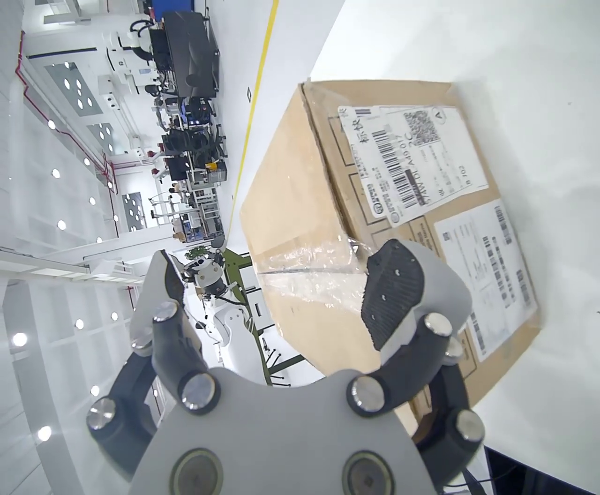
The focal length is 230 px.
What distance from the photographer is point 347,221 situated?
133 mm

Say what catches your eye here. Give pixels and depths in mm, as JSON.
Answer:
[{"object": "taped box", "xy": [300, 188], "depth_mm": 168}]

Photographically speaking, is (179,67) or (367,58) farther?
(179,67)

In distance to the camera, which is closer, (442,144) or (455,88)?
(442,144)

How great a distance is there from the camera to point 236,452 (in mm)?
46

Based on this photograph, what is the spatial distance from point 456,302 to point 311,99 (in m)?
0.13

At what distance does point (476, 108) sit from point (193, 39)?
3899 mm

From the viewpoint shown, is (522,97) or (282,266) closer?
(522,97)

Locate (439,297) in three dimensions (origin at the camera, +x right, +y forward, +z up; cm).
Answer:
(5.1, 7.5, -2.0)

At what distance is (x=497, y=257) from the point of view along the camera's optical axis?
0.548 feet

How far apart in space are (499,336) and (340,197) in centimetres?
16.5

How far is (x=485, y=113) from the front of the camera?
6.94 inches

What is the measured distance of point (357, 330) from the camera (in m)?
0.16

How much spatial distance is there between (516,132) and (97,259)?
7464 mm

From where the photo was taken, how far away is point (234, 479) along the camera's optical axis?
41 mm

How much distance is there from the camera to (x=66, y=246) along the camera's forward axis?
16.218 ft

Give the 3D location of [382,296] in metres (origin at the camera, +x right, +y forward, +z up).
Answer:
(0.037, 0.091, -0.024)

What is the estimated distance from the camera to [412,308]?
2.96 inches
